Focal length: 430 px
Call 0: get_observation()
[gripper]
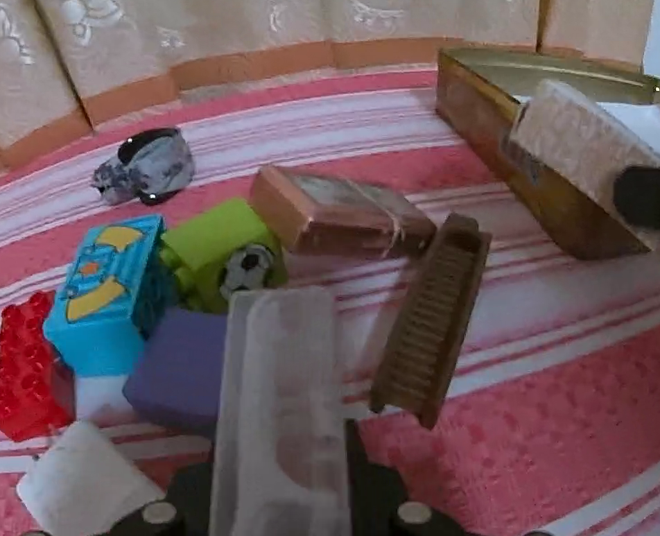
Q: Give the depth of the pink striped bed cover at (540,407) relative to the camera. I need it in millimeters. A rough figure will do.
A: It's 131 mm away.
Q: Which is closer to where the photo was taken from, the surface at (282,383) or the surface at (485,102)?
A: Looks like the surface at (282,383).
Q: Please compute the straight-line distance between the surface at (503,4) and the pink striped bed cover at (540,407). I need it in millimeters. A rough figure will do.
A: 464 mm or so.
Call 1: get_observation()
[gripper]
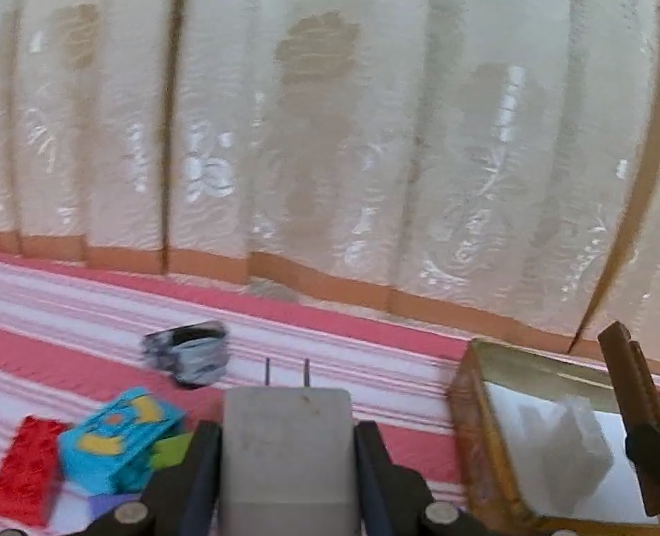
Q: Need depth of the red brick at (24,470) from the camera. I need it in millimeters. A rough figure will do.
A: I'd say 153 mm.
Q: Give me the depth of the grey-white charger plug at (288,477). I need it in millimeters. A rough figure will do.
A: About 96 mm.
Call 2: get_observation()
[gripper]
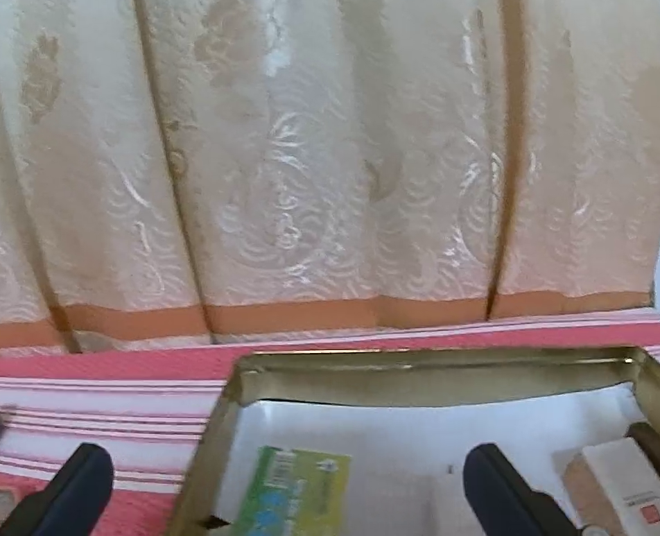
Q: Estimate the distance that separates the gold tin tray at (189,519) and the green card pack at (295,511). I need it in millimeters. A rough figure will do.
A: Straight line: 45 mm.
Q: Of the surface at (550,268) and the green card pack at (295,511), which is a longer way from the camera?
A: The surface at (550,268) sits farther back.
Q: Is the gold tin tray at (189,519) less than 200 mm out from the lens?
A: Yes
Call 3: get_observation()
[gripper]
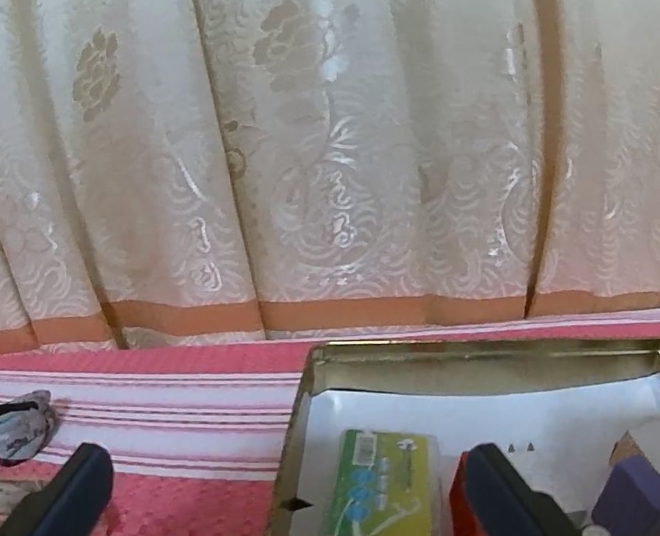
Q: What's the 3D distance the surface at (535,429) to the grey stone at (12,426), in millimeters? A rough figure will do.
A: It's about 349 mm.
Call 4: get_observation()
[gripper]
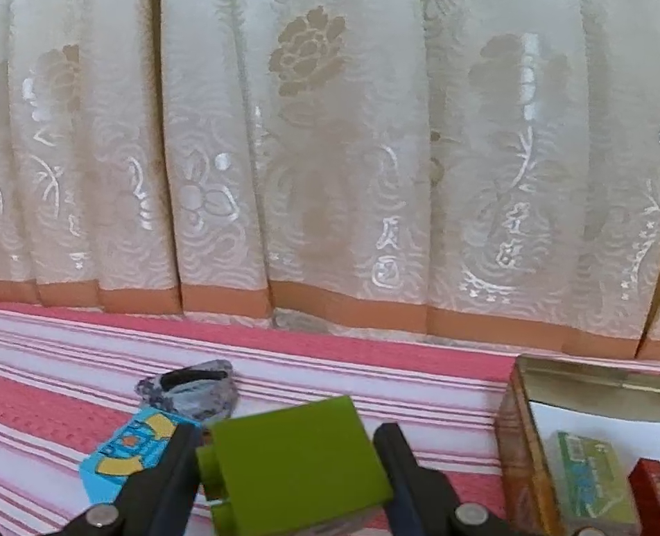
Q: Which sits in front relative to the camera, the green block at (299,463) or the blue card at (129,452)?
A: Pretty sure it's the green block.
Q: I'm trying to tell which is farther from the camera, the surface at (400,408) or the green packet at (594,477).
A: Looks like the surface at (400,408).
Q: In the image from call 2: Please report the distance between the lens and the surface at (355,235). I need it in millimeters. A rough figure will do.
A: The camera is 359 mm from the surface at (355,235).
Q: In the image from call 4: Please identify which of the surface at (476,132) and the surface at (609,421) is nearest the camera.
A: Closer: the surface at (609,421)
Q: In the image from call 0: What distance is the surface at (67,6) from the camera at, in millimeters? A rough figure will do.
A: It's roughly 254 mm from the lens.
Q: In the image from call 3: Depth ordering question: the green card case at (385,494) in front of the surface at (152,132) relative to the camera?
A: Yes
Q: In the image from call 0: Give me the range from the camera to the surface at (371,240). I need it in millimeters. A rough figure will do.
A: That's 163 mm.
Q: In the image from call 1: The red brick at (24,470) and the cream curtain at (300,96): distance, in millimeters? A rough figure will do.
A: Just about 387 mm.
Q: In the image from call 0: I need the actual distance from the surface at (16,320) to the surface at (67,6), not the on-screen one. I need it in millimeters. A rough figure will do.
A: My estimate is 280 mm.
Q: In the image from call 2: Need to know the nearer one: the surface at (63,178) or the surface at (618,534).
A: the surface at (618,534)
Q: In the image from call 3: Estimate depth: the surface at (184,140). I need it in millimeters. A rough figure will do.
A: 318 mm, roughly.
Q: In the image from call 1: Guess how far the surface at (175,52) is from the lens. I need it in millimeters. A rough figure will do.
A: Somewhere near 343 mm.
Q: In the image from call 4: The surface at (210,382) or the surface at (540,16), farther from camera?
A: Probably the surface at (540,16).
